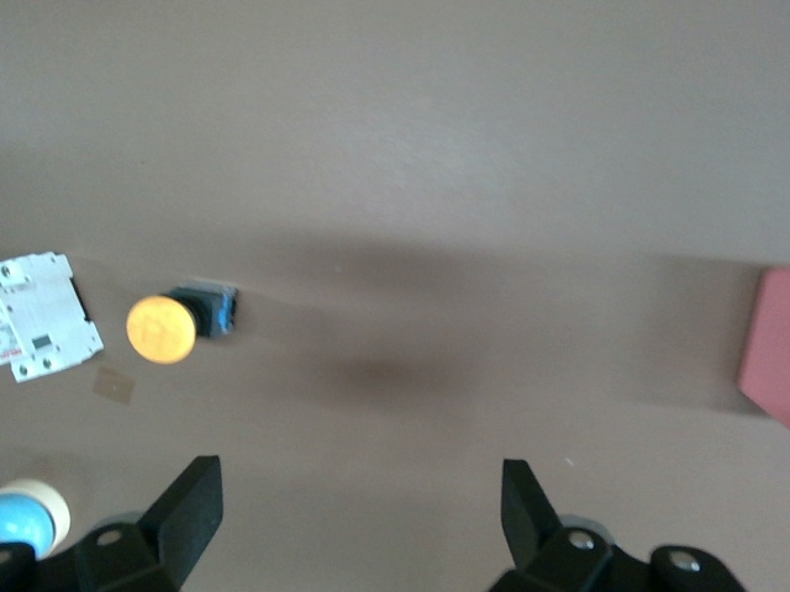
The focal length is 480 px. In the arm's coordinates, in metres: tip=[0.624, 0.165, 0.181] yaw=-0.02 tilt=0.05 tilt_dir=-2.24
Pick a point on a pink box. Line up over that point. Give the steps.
Pink box: pixel (768, 347)
Spot straight below the gripper: (389, 339)
Error right in the image ≈ 0.267 m
Error up in the image ≈ -0.005 m
Image right, in the arm's axes = (cos(yaw), sin(yaw)) = (cos(-0.02), sin(-0.02)) = (1.000, -0.020)
Image up, in the arm's axes = (-sin(yaw), cos(yaw)) = (0.020, 1.000)
Move = error right · image right + error up · image up = 0.267 · (1.000, -0.020) + (-0.005) · (0.020, 1.000) = (0.267, -0.010) m
Target = tip + move = (0.624, 0.165) + (0.267, -0.010) = (0.891, 0.155) m
Length of the move = √(0.267² + (-0.010)²) = 0.267 m
Lined up before moving (within 0.02 m)? 0.267 ≥ 0.02, so no
